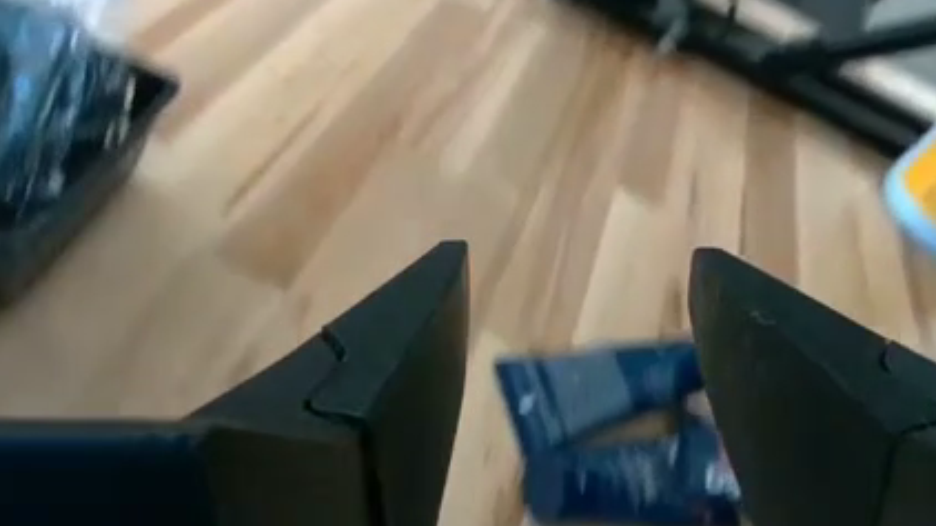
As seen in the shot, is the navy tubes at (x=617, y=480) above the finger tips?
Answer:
no
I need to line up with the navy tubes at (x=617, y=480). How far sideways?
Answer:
0.031 m to the right
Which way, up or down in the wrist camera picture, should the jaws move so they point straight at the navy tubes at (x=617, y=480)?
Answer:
down
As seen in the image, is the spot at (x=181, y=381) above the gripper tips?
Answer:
no
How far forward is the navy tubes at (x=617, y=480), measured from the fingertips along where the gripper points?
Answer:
around 0.133 m
